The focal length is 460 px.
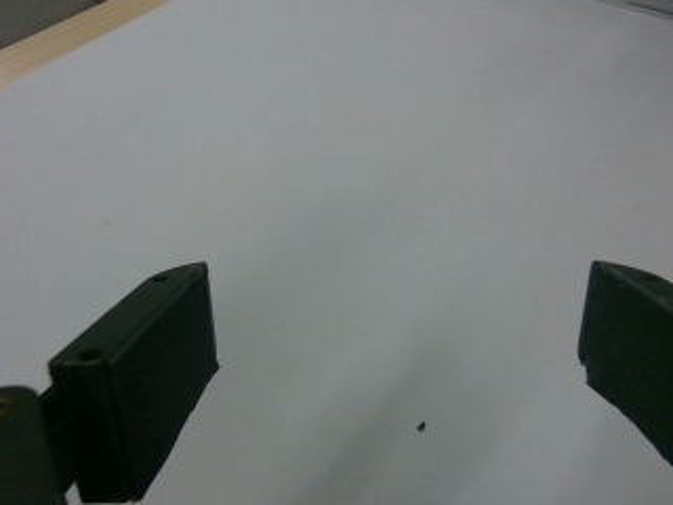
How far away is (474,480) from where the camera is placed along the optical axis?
5.71 inches

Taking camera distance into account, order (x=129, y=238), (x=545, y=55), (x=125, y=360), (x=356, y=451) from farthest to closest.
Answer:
(x=545, y=55), (x=129, y=238), (x=356, y=451), (x=125, y=360)

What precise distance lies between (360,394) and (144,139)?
19.2 cm

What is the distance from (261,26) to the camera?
1.095 feet

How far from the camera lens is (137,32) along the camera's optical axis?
340 millimetres

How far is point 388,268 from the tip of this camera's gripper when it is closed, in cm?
8.6

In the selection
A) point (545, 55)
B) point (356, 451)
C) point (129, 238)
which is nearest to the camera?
point (356, 451)

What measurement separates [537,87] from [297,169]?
0.154 metres

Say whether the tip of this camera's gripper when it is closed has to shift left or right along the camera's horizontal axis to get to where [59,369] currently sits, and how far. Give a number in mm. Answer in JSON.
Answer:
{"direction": "left", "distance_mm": 55}

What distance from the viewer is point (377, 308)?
7.36 inches

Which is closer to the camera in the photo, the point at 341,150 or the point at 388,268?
the point at 388,268

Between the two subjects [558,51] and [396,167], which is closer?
[396,167]

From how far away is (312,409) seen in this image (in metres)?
0.164

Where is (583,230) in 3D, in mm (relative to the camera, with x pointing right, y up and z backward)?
(113, 10, -202)

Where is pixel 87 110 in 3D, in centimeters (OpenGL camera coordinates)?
(-15.1, 8.6, -28.5)

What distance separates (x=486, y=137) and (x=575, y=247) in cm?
8.0

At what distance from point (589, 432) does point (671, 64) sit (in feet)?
0.809

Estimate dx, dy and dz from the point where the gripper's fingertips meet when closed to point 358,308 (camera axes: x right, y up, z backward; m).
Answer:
(-0.007, -0.015, -0.075)

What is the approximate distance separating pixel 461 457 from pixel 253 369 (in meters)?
0.081

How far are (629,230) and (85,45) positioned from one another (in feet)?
1.316

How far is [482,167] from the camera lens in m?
0.231

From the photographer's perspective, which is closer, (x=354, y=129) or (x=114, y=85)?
(x=354, y=129)

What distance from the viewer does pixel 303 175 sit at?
0.778 ft

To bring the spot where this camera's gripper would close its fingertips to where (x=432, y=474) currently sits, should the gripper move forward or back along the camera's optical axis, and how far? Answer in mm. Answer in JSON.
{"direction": "forward", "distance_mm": 35}

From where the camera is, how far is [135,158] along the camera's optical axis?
255mm

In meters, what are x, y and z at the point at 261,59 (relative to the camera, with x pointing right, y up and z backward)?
(-0.049, 0.128, -0.307)

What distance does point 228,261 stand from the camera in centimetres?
20.7
